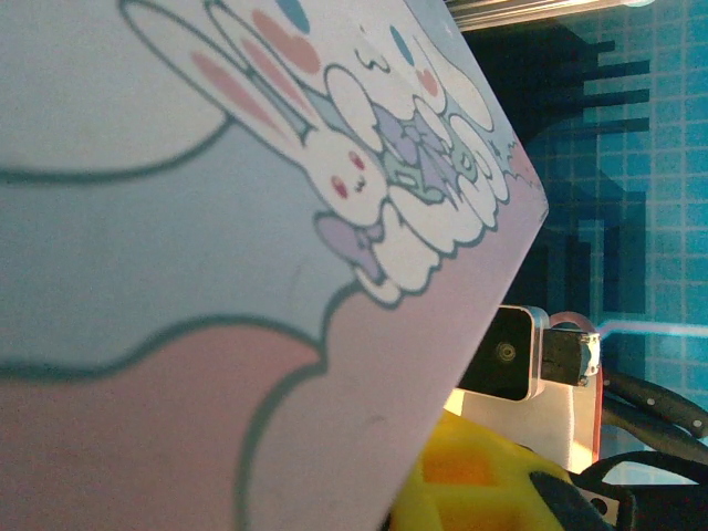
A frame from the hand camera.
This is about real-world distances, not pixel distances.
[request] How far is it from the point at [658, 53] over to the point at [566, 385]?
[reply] 0.674 metres
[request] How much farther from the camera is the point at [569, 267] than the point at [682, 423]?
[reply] 0.188 metres
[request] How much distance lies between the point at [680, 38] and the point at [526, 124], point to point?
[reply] 0.229 metres
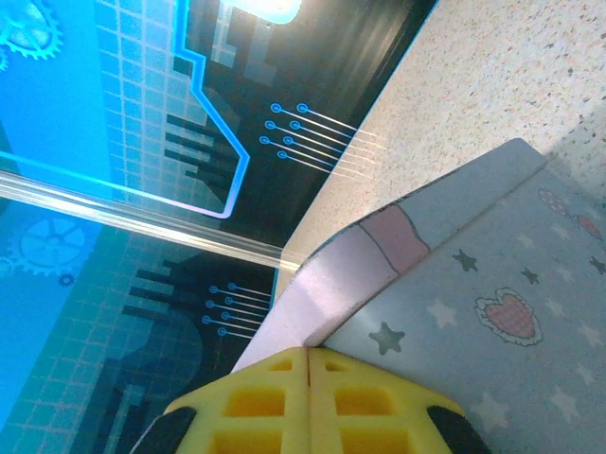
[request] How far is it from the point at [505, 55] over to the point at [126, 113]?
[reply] 0.613 metres
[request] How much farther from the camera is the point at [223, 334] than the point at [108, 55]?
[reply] 0.250 metres
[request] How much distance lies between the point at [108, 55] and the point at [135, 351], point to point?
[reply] 0.549 metres
